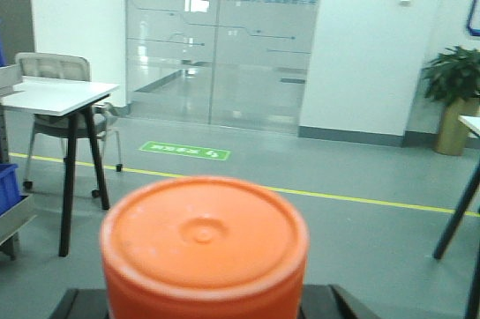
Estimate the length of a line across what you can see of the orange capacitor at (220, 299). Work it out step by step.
Real size ≈ 3.6 cm
Endpoints: (108, 299), (299, 299)
Size in the image = 299 - 108 = 191 px
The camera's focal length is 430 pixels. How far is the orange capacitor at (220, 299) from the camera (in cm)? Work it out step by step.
Distance from the camera = focal length * real size / size in the image = 430 * 3.6 / 191 = 8.1 cm
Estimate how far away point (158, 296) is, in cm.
7.6
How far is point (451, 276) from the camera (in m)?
2.089
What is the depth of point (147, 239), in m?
0.085
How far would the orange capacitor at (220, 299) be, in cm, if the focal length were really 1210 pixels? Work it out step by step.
Distance from the camera = focal length * real size / size in the image = 1210 * 3.6 / 191 = 22.8 cm
